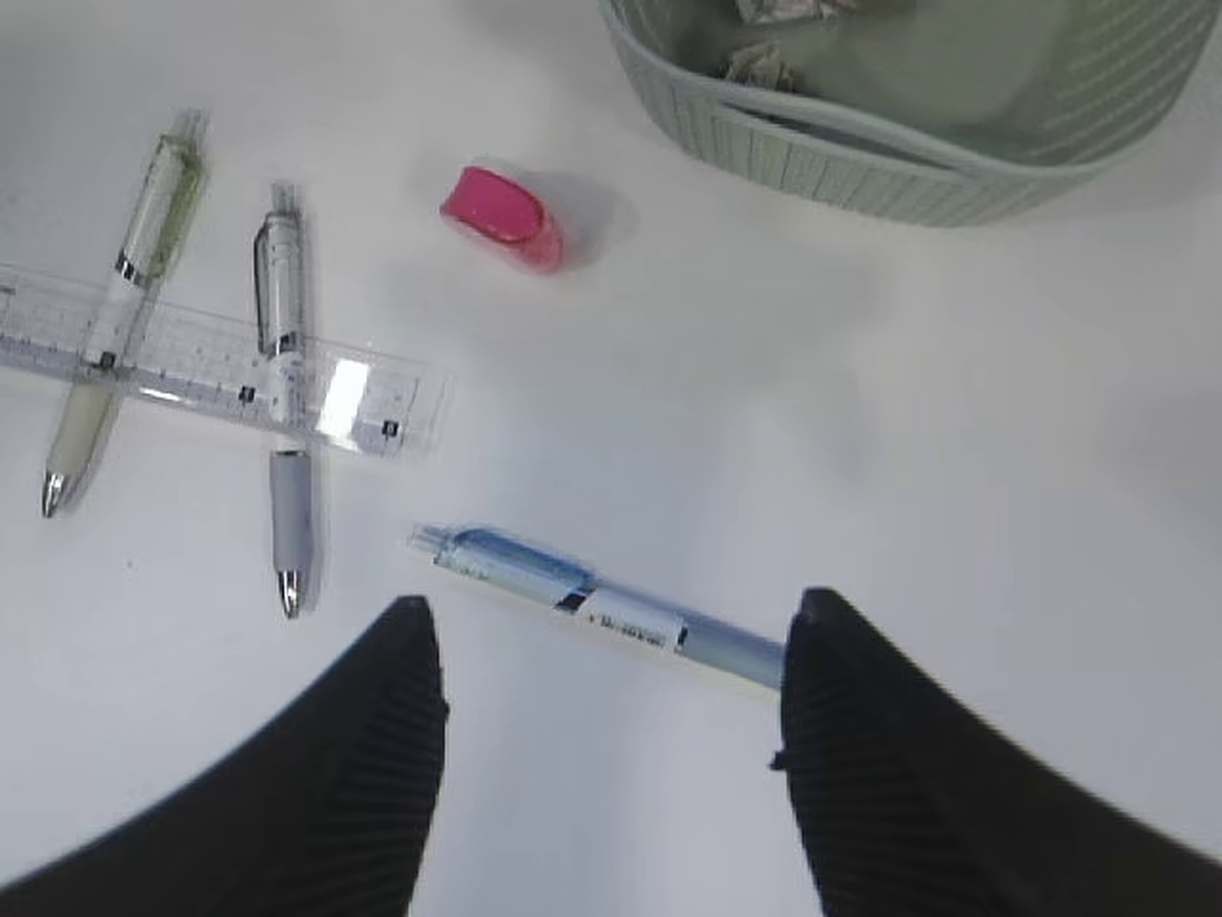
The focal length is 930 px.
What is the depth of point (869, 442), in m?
0.305
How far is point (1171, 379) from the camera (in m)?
0.299
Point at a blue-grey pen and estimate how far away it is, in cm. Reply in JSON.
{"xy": [489, 554], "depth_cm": 30.4}
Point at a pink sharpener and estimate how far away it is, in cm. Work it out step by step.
Location: (485, 201)
Endpoints: (457, 184), (561, 251)
Span in the image = √((561 − 457)² + (251 − 184)²) = 124 px
Real span ≈ 3.9 cm
Distance = focal length × real span ÷ span in the image = 930 × 3.9 ÷ 124 = 29.2 cm
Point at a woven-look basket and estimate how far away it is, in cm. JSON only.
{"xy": [969, 113], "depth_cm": 31.1}
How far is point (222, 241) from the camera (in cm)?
33.0
